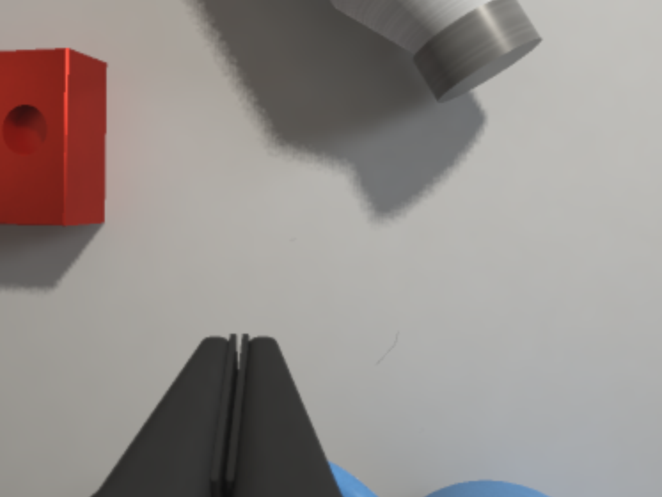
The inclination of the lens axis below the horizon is 79 degrees.
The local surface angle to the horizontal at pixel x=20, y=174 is 0 degrees.
